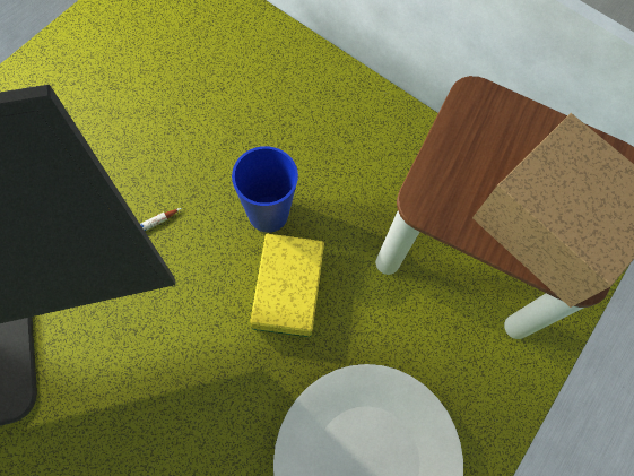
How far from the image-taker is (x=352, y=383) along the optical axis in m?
0.660

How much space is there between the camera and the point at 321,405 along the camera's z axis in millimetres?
654

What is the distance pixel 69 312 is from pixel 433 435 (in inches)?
16.62

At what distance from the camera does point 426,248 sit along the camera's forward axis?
2.398 feet

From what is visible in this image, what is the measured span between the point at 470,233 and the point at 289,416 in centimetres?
27.0

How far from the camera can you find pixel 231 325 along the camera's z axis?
27.19 inches

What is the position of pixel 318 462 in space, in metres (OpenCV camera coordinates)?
(0.002, 0.235, 0.643)

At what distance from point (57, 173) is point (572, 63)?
0.685 m

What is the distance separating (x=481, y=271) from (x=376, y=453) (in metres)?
0.244

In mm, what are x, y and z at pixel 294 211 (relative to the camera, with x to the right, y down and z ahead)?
(-27, -32, 740)

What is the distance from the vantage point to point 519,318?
656mm

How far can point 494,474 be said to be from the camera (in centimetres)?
64.9

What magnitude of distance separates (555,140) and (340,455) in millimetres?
387

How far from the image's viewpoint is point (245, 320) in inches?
27.28

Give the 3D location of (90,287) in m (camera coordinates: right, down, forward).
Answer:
(-0.205, 0.045, 0.557)

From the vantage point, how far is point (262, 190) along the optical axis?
0.725 m

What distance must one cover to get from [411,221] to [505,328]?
23.4 cm

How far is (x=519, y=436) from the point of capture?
0.663m
